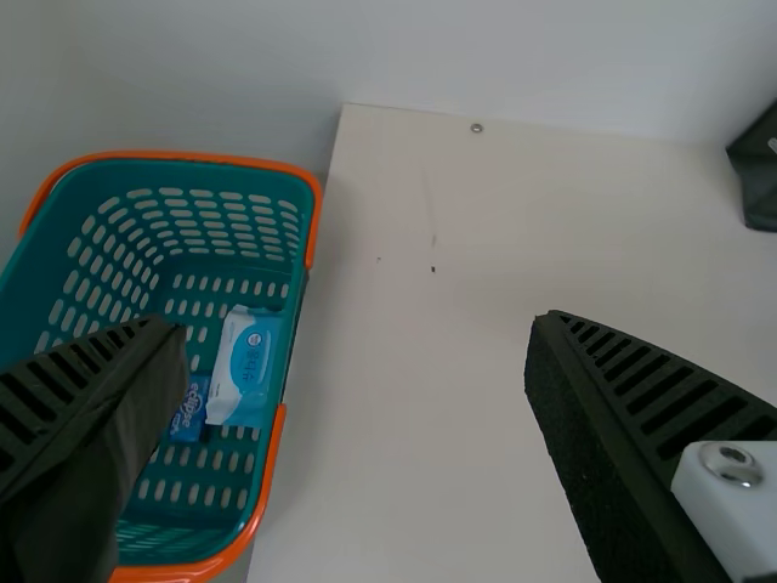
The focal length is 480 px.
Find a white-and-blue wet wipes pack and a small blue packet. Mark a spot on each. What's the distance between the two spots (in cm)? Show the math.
White-and-blue wet wipes pack: at (240, 377), depth ~ 52.9 cm
Small blue packet: at (187, 422), depth ~ 53.0 cm
Difference in the image plane ~ 8.0 cm
Depth difference = 53.0 - 52.9 = 0.1 cm
Straight-line distance = sqrt(difference in the image plane**2 + depth difference**2) = sqrt(8.0**2 + 0.1**2) = 8.0 cm
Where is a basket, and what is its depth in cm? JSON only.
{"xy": [185, 237], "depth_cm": 60.3}
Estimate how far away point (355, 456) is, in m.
0.412
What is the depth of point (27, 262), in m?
0.423
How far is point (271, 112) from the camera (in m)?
0.612
